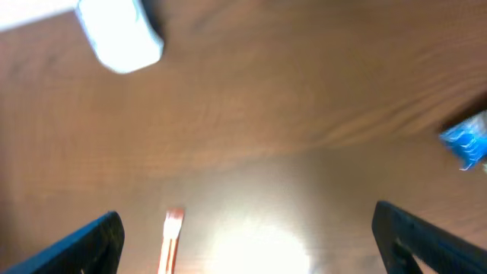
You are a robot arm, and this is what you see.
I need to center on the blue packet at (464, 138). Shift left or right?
right
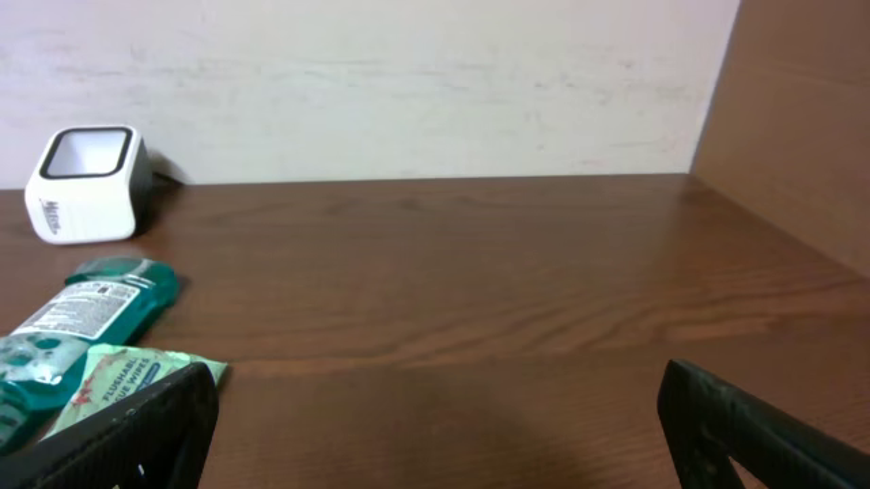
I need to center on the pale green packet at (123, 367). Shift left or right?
left
